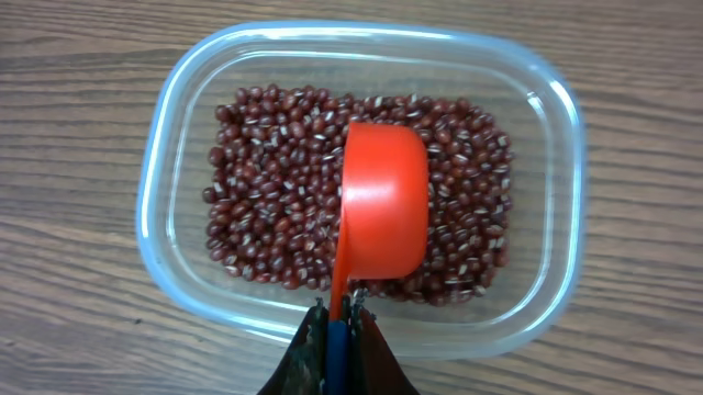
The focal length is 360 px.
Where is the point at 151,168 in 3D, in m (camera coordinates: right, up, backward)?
(-0.073, 0.010, -0.131)

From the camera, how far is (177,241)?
8.01 inches

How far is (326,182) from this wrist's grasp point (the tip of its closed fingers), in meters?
0.077

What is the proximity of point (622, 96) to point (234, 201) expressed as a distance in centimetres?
21.3

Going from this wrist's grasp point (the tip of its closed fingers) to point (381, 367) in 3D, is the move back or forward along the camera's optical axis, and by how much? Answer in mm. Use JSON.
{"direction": "back", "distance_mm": 32}

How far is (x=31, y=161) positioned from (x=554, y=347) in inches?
12.53

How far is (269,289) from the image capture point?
195 millimetres

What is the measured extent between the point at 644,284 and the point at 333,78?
7.81 inches

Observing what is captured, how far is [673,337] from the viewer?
17.5 cm

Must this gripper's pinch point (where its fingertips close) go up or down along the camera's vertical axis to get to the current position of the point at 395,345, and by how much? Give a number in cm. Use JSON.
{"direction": "down", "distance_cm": 4.0}

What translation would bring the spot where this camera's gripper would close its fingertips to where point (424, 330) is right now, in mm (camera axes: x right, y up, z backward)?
(39, -34, -86)

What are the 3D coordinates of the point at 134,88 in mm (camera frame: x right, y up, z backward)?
(-133, 67, -220)

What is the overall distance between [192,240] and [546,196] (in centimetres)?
19.7

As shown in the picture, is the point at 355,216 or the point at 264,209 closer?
the point at 355,216

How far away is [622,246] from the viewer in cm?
18.3

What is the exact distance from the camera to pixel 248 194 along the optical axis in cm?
16.4

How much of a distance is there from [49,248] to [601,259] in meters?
0.309

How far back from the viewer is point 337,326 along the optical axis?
0.079m

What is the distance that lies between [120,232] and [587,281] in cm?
25.9

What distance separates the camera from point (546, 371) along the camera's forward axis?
0.583 ft

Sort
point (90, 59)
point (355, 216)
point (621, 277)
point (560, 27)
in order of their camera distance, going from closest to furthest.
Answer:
point (355, 216) < point (621, 277) < point (560, 27) < point (90, 59)

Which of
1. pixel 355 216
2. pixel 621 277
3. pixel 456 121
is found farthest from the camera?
pixel 621 277

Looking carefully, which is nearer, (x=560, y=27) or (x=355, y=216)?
(x=355, y=216)

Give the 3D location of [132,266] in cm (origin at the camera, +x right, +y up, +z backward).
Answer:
(-12.4, -4.0, -20.4)

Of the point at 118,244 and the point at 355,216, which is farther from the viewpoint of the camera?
the point at 118,244

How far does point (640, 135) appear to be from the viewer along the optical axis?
19.1cm

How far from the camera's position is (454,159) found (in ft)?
0.529
